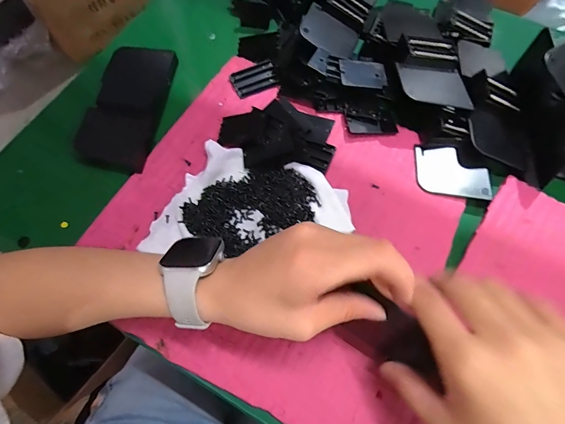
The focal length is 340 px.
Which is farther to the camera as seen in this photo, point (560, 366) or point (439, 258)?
point (439, 258)

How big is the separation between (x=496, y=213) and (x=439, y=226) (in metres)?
0.060

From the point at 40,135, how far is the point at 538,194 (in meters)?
0.522

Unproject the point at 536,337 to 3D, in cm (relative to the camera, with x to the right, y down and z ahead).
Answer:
(13.2, 6.6, 19.2)

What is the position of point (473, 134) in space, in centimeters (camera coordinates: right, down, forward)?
(19.3, -7.9, 36.8)

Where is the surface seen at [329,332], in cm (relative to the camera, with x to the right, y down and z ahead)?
(4.1, 10.6, 30.6)

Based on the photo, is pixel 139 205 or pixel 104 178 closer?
pixel 139 205

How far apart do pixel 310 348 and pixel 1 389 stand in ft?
0.813

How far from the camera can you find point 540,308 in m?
0.212

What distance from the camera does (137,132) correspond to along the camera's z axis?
0.366m

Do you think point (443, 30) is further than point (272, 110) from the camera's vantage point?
Yes

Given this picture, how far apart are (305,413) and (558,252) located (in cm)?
28.5

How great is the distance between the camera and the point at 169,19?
1.530 ft

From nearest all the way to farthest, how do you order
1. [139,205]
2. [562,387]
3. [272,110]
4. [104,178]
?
[562,387] → [139,205] → [272,110] → [104,178]

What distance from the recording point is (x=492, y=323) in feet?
0.647

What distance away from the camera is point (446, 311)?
21.1 cm

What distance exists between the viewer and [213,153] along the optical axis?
0.350m

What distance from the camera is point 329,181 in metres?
0.359

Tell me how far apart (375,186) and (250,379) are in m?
0.222

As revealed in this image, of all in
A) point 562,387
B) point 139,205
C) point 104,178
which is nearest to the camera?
point 562,387

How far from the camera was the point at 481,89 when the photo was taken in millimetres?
373

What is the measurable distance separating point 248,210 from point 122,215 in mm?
124

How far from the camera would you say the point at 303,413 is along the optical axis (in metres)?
0.277
